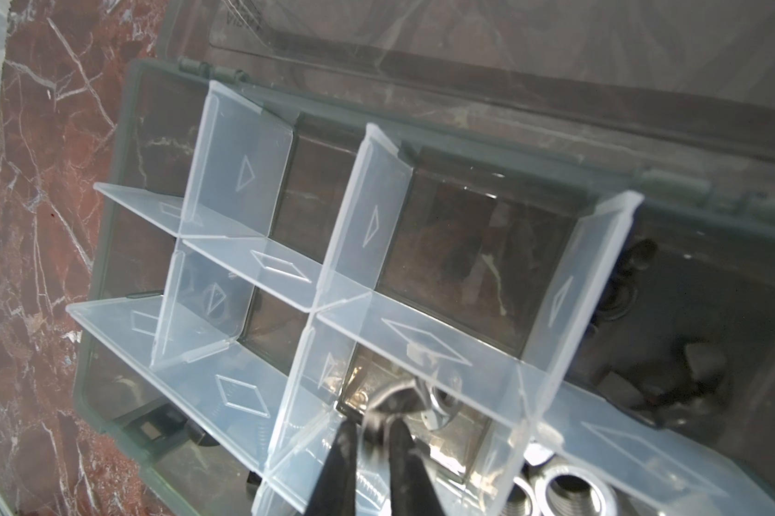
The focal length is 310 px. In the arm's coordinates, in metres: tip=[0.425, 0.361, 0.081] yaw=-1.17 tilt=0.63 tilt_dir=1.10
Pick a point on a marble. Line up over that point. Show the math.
Marble: at (82, 24)
Where the gripper would land: (369, 429)
Offset right in the image ~ -0.285 m
Offset up in the image ~ 0.235 m
Image right, in the arm's axes = (cos(yaw), sin(yaw)) = (cos(-1.17), sin(-1.17)) = (0.390, -0.921)
Image up, in the arm's axes = (-sin(yaw), cos(yaw)) = (0.921, 0.390)
Move = offset right * image right + offset up * image up = -0.285 * (0.390, -0.921) + 0.235 * (0.921, 0.390) = (0.105, 0.354) m
Target = tip + move = (0.425, 0.361) + (0.105, 0.354) = (0.530, 0.715) m
Length of the move = sqrt(0.105**2 + 0.354**2) = 0.369 m
Already lined up (within 0.02 m)? 0.369 >= 0.02, so no
